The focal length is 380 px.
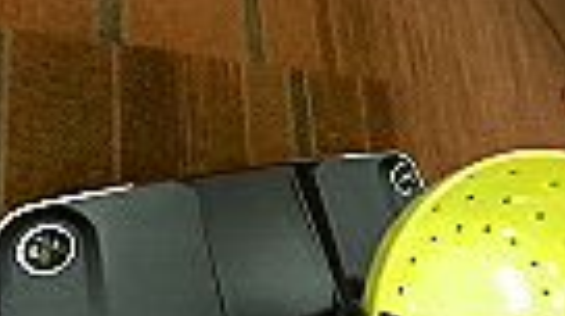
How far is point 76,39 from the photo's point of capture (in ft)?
2.445

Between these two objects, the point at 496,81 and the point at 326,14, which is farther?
the point at 496,81

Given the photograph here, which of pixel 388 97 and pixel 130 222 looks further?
pixel 388 97

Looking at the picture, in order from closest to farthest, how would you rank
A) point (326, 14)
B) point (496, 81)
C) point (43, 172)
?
point (43, 172) → point (326, 14) → point (496, 81)

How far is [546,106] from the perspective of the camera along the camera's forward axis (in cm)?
161.4

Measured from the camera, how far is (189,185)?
0.531 metres

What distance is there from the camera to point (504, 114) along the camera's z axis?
1.434 metres

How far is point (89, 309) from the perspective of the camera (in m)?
0.428

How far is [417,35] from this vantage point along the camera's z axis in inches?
50.03

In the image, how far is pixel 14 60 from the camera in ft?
2.253

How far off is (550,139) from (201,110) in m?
1.518

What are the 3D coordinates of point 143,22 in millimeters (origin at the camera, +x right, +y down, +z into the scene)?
(-295, -288, 816)

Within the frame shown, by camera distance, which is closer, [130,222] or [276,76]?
[130,222]

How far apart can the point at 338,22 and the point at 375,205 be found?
663mm

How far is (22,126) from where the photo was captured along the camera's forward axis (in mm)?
671

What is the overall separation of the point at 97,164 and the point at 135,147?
0.241 ft

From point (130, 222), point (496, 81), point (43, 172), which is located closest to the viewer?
point (130, 222)

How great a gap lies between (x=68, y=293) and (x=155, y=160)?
376mm

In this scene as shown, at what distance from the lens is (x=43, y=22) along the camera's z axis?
0.722 meters

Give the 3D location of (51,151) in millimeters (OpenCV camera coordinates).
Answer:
(-407, -11, 686)

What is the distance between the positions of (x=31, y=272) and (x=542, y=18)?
7.208 ft

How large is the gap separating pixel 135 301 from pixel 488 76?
4.803 ft

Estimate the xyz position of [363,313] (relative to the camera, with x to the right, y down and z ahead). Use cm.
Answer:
(2.6, 5.1, 12.2)
